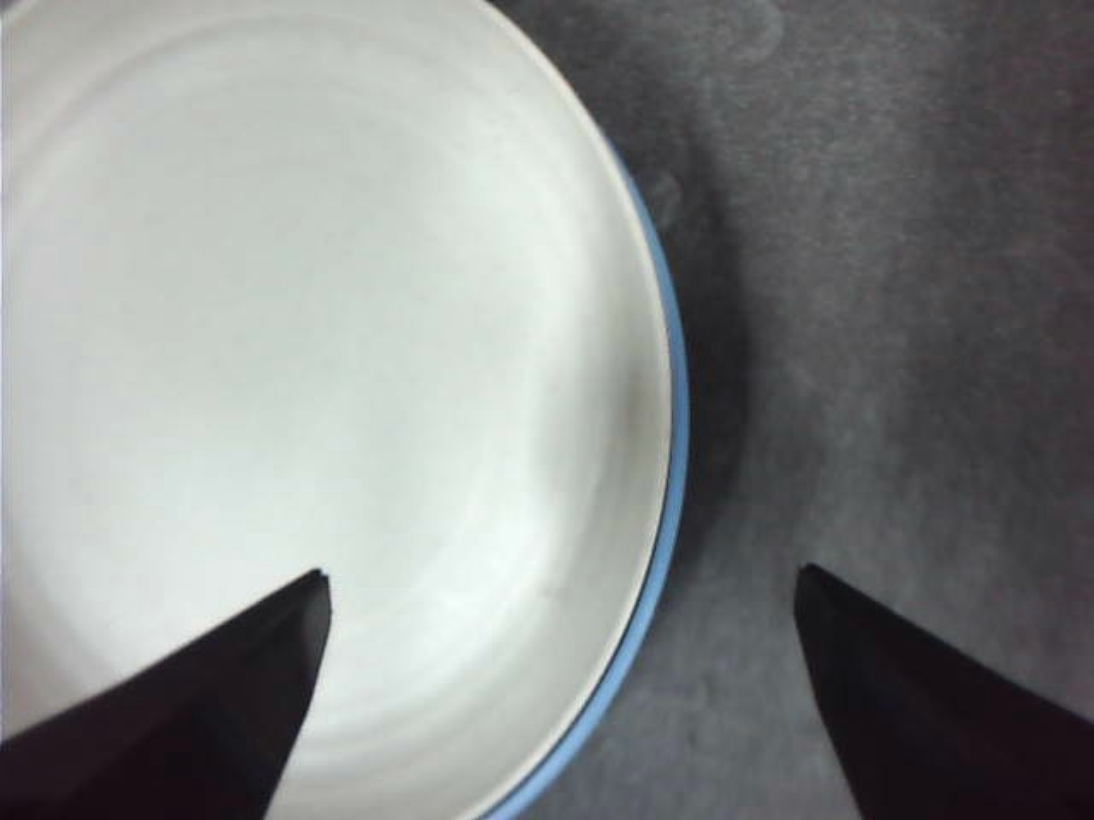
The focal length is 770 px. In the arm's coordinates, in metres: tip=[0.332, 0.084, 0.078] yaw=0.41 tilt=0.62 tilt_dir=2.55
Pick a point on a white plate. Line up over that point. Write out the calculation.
White plate: pixel (339, 315)
Where the gripper would land: (619, 579)
Gap right in the image ≈ -0.078 m
Gap up in the image ≈ 0.062 m
Image right, in the arm's axes = (cos(yaw), sin(yaw)) = (cos(0.41), sin(0.41)) = (0.917, 0.399)
Image up, in the arm's axes = (-sin(yaw), cos(yaw)) = (-0.399, 0.917)
Move = gap right * image right + gap up * image up = -0.078 * (0.917, 0.399) + 0.062 * (-0.399, 0.917) = (-0.096, 0.026) m
New position = tip + move = (0.332, 0.084) + (-0.096, 0.026) = (0.236, 0.110) m
Length of the move = sqrt((-0.096)^2 + 0.026^2) = 0.099 m
Already lined up (within 0.02 m)? 0.099 >= 0.02, so no
